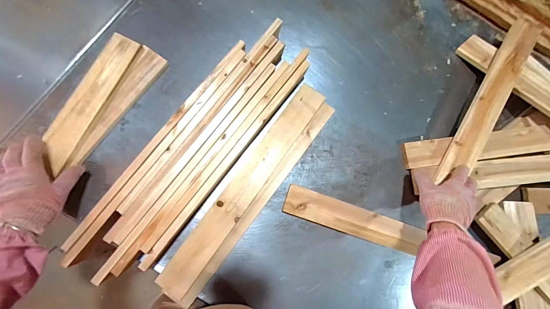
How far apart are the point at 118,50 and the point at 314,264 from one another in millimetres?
581

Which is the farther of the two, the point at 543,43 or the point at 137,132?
the point at 543,43

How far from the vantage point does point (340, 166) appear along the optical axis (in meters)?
0.579

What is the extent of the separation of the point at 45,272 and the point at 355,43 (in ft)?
4.706

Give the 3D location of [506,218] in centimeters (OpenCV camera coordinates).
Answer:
(49.4, 13.7, 56.2)

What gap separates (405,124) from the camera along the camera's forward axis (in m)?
0.607

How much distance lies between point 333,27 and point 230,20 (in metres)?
0.243

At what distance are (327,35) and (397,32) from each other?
181 millimetres

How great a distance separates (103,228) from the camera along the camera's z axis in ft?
1.501

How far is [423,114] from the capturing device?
61.6cm

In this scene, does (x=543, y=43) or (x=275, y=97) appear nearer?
(x=275, y=97)

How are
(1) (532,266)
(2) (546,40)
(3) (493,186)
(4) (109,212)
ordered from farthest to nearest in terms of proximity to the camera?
(2) (546,40), (3) (493,186), (1) (532,266), (4) (109,212)

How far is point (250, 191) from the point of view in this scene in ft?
1.722

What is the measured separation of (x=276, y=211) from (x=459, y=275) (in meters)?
0.317

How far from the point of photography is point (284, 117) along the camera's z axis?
55.6cm

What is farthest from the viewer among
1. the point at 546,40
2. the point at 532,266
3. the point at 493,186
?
the point at 546,40

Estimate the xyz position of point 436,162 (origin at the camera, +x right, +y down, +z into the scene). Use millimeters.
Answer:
(356, 18, 582)

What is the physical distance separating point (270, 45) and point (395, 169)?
38.5cm

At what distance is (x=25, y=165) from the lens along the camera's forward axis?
42.1 cm

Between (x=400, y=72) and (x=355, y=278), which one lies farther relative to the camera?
(x=400, y=72)

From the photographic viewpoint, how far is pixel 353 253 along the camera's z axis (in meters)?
0.560

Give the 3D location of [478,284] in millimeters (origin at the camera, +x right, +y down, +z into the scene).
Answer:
(269, 172, 348)

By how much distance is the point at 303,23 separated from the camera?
0.614m
